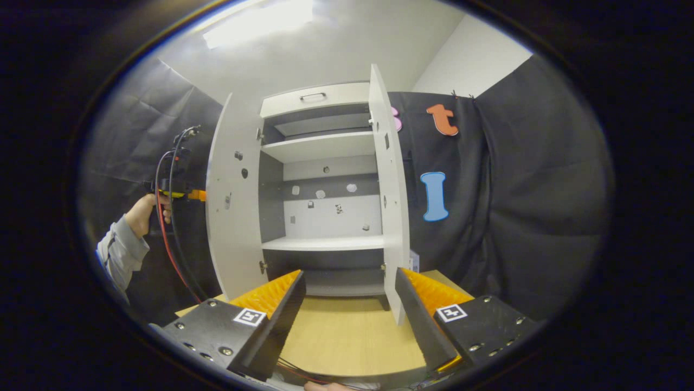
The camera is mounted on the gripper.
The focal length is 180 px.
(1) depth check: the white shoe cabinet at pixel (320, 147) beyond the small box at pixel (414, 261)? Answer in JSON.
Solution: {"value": true}
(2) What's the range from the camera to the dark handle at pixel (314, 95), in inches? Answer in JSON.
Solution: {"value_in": 24.7}
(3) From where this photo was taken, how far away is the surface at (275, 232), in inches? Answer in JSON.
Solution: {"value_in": 30.8}
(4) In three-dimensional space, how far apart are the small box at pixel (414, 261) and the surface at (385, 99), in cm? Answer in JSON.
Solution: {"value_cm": 63.6}
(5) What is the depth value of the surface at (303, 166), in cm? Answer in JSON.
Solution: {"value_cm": 92.7}
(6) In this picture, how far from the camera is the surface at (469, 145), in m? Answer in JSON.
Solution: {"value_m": 0.850}
